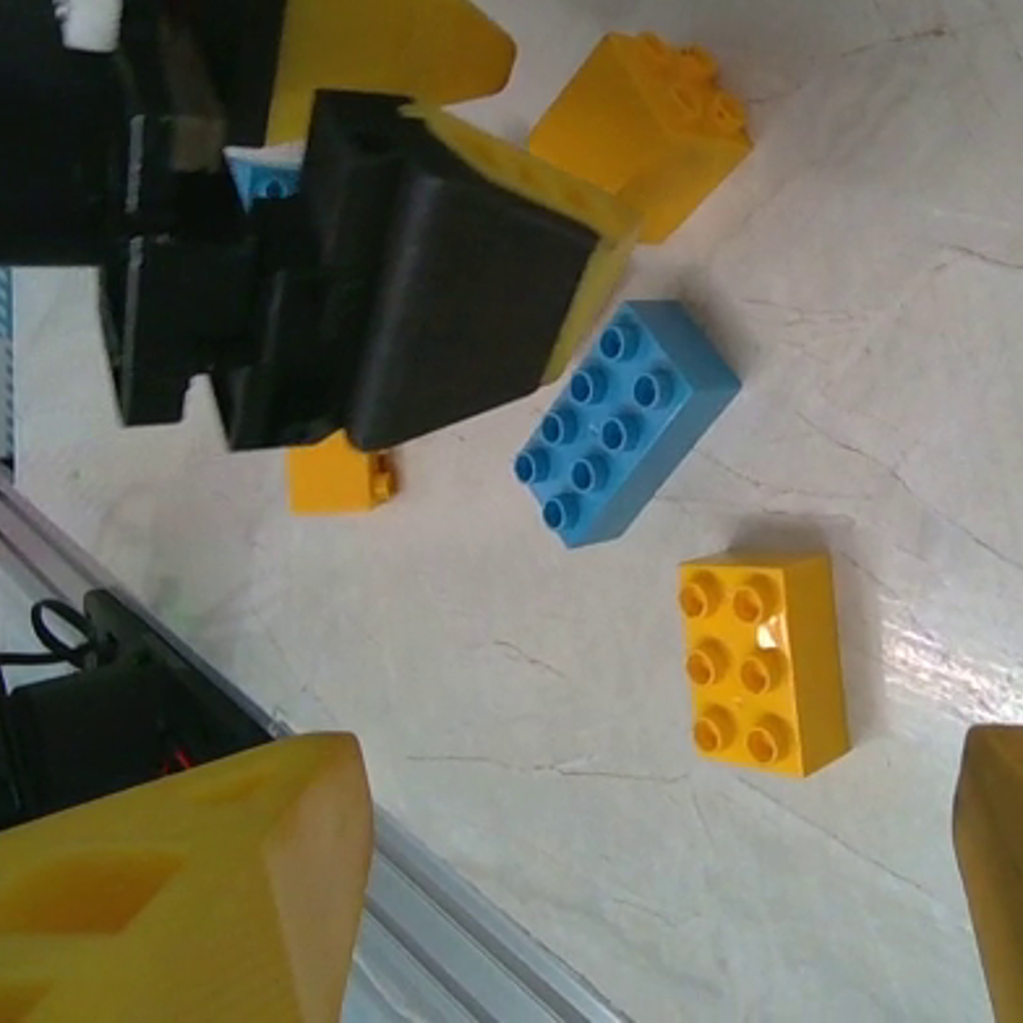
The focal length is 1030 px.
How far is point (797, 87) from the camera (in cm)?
23.9
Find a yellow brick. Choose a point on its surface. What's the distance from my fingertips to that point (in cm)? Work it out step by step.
Where the fingertips would meet: pixel (659, 786), depth ≈ 9.3 cm
Yellow brick: pixel (765, 664), depth ≈ 22.8 cm
Forward = object depth - fingertip depth = 22.8 - 9.3 = 13.5 cm
Right of the fingertips ≈ 2.6 cm
Down from the fingertips ≈ 2.4 cm
Distance = √(forward² + right² + down²) = √(13.5² + 2.6² + 2.4²) = 14.0 cm
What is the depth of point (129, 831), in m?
0.072
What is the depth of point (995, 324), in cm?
21.0
